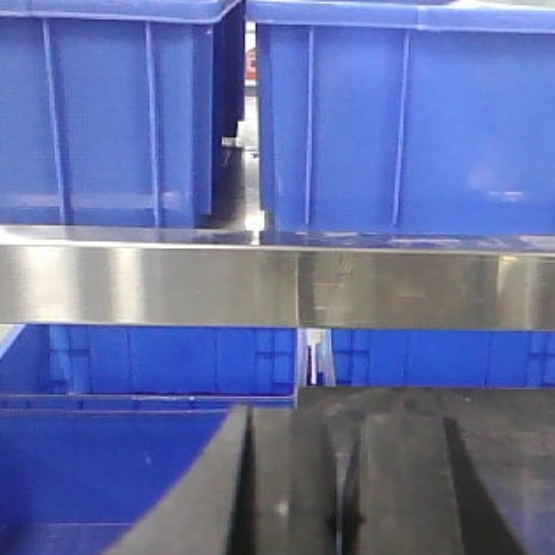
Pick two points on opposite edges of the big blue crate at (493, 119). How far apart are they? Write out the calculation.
True size: about 15.6 cm
Opposite edges: (490, 232), (497, 9)
Apparent size = sqrt((497 - 490)^2 + (232 - 9)^2) = 223 px
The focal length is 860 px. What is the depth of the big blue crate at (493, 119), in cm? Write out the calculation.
Distance = focal length * true size / apparent size = 860 * 15.6 / 223 = 60.2 cm
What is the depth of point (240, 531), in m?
0.089
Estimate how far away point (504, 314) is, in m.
0.585
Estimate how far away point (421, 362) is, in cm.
160.3
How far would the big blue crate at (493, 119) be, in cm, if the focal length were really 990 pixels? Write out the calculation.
Distance = focal length * true size / apparent size = 990 * 15.6 / 223 = 69.3 cm
